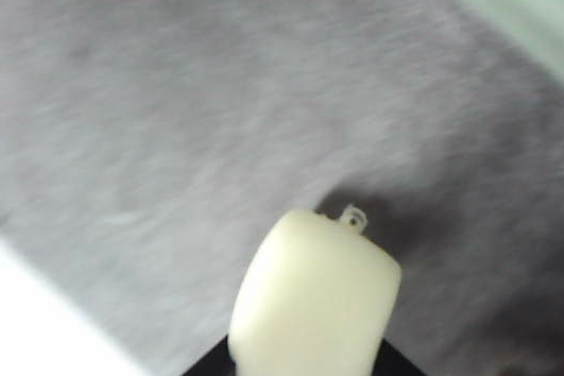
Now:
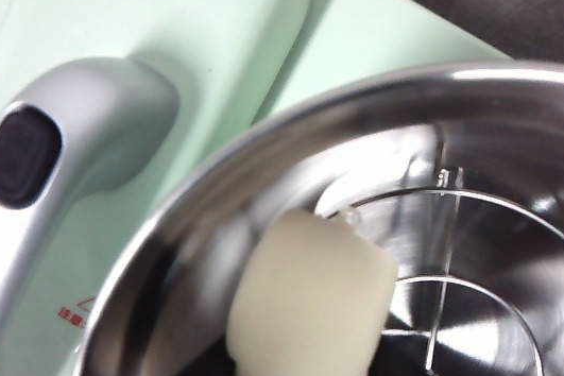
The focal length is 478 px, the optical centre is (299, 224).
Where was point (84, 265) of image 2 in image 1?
out of view
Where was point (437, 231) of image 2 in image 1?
out of view
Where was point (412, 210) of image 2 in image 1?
out of view
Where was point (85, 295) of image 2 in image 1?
out of view
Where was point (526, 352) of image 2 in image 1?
out of view
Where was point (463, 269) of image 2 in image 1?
out of view
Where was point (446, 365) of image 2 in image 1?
out of view
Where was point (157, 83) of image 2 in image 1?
out of view
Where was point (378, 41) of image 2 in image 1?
out of view
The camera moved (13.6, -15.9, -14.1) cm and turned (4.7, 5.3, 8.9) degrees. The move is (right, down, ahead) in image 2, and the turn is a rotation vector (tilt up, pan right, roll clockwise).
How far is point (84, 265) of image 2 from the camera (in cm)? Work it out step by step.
Same point in image 1: out of view, so can't triangulate
Estimated depth ≈ 14.0 cm
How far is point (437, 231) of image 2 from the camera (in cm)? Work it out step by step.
Same point in image 1: out of view, so can't triangulate
Estimated depth ≈ 14.9 cm
